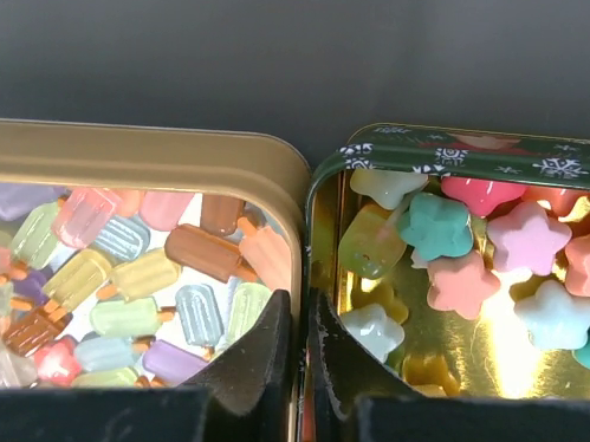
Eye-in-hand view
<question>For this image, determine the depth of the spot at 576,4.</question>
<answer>13.0cm.</answer>
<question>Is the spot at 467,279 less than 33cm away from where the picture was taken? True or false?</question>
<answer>True.</answer>
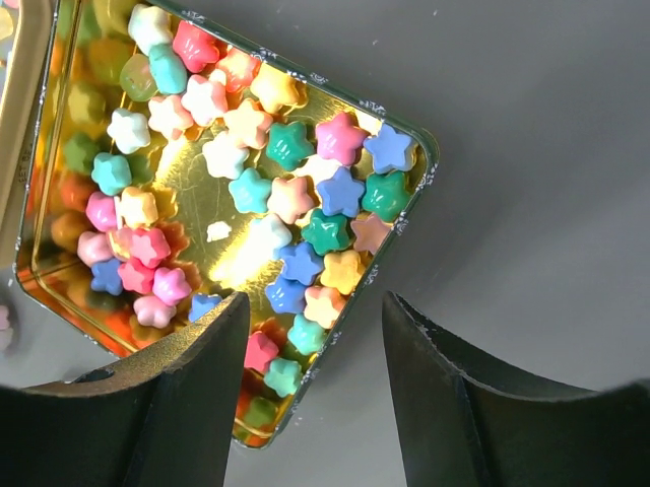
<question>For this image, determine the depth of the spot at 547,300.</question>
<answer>18.5cm.</answer>
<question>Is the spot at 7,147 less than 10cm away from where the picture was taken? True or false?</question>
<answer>False.</answer>
